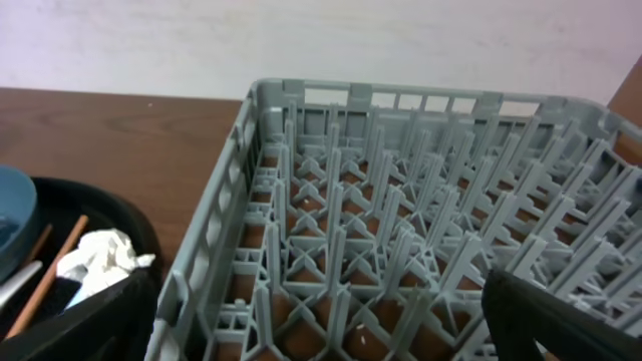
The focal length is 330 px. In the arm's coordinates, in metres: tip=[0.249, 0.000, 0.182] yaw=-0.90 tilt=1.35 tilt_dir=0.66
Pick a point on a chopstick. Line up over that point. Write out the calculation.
Chopstick: pixel (36, 297)
Where the gripper would land: below the image
Offset right in the image ~ -0.243 m
Offset up in the image ~ 0.107 m
Image right, in the arm's axes = (cos(yaw), sin(yaw)) = (cos(-0.90), sin(-0.90)) = (0.622, -0.783)
Image up, in the arm's axes = (-sin(yaw), cos(yaw)) = (0.783, 0.622)
Move = offset right * image right + offset up * image up = -0.243 * (0.622, -0.783) + 0.107 * (0.783, 0.622) = (-0.067, 0.257) m
Target = tip + move = (0.249, 0.000) + (-0.067, 0.257) = (0.182, 0.257) m
Distance to move = sqrt((-0.067)**2 + 0.257**2) = 0.266 m
Lined up to begin with (within 0.02 m)? 0.266 >= 0.02, so no
